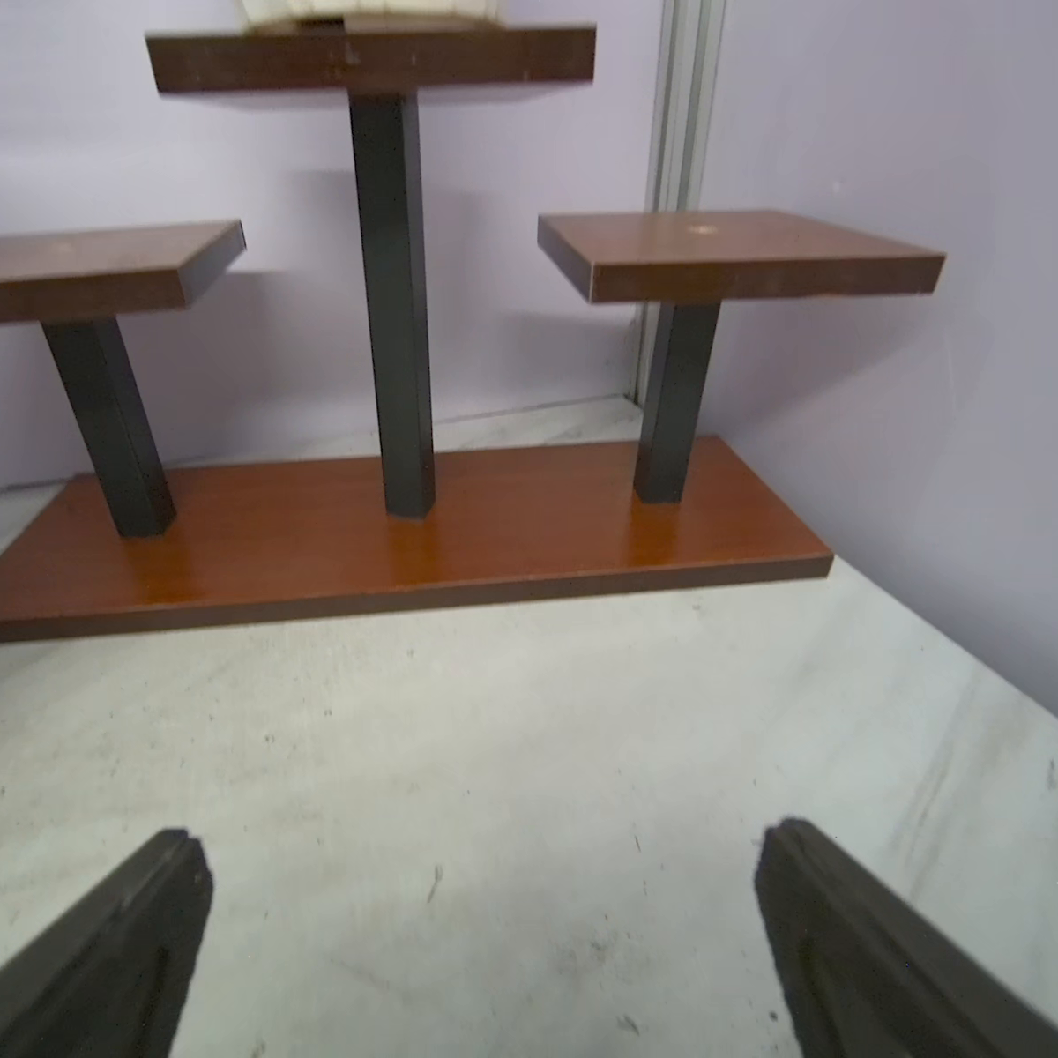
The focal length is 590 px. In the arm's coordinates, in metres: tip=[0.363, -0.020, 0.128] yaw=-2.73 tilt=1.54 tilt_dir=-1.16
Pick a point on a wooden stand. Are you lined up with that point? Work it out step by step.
Wooden stand: at (392, 557)
Going straight down, the gripper lands: below the image
Error right in the image: about -0.053 m
Error up in the image: about 0.224 m
Image right, in the arm's axes = (cos(yaw), sin(yaw)) = (cos(-2.73), sin(-2.73)) = (-0.916, -0.400)
Image up, in the arm's axes = (-sin(yaw), cos(yaw)) = (0.400, -0.916)
Move = error right * image right + error up * image up = -0.053 * (-0.916, -0.400) + 0.224 * (0.400, -0.916) = (0.138, -0.184) m
New position = tip + move = (0.363, -0.020) + (0.138, -0.184) = (0.501, -0.204) m
Length of the move = sqrt(0.138^2 + (-0.184)^2) = 0.230 m
Lined up (within 0.02 m)? 0.230 >= 0.02, so no
